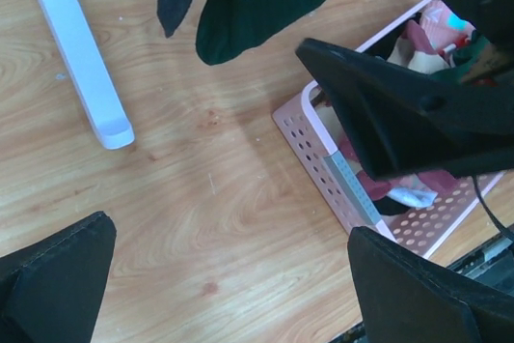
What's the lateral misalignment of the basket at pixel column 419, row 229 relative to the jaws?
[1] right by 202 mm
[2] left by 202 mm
1
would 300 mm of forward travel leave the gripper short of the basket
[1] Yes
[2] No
2
